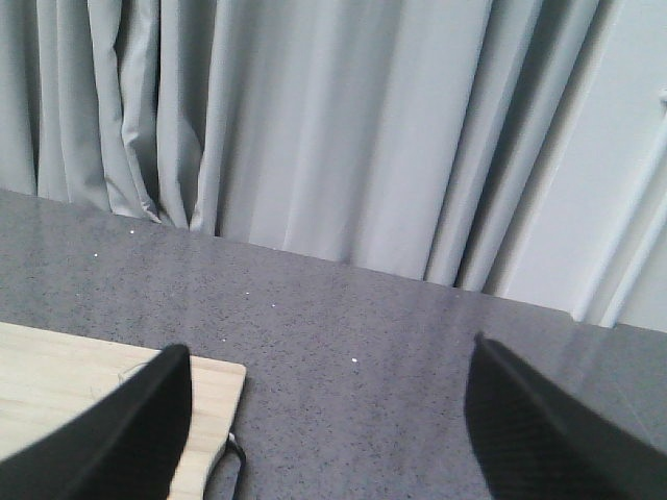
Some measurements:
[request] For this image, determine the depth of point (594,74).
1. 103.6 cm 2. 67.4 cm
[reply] 2. 67.4 cm
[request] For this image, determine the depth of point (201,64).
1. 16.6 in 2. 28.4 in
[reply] 2. 28.4 in
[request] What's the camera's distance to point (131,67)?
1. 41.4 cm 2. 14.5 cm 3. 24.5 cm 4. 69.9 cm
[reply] 4. 69.9 cm
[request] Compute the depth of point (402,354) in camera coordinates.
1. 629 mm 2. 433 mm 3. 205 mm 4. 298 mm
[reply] 1. 629 mm
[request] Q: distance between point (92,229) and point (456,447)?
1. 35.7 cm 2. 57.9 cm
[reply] 2. 57.9 cm
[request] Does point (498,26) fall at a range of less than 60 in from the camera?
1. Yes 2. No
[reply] 1. Yes
